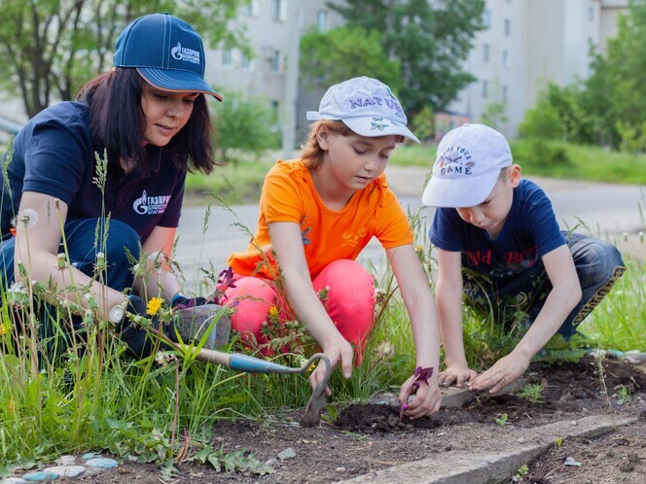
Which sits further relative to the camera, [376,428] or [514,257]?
[514,257]

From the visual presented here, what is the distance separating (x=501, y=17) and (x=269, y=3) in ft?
72.1

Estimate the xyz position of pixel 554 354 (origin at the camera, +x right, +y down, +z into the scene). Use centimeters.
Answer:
(88, 43, 348)

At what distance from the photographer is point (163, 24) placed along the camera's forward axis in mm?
2844

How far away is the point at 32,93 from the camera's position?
1895 centimetres

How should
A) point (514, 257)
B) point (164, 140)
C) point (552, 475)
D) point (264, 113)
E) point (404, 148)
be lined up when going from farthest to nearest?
point (404, 148), point (264, 113), point (514, 257), point (164, 140), point (552, 475)

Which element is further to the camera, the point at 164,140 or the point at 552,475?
the point at 164,140

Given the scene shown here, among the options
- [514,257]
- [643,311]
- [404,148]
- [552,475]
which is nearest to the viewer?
[552,475]

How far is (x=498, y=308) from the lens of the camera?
3.74 m

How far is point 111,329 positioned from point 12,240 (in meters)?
0.62

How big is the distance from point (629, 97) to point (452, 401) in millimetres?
40735

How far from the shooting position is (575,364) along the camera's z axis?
3.52 m

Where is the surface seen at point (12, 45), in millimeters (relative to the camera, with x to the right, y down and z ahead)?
(-6194, -3926, 17950)

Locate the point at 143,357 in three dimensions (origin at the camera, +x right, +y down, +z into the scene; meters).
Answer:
(-0.53, 0.34, 2.70)

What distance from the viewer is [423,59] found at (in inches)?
1737

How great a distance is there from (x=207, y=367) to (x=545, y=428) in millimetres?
1006

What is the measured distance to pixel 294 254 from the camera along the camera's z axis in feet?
9.61

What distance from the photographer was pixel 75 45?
58.0ft

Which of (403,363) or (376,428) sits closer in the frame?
(376,428)

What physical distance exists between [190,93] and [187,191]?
11.8 m

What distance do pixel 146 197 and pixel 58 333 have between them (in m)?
0.74

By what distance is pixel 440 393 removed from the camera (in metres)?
2.78

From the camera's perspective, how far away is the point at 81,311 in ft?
7.35
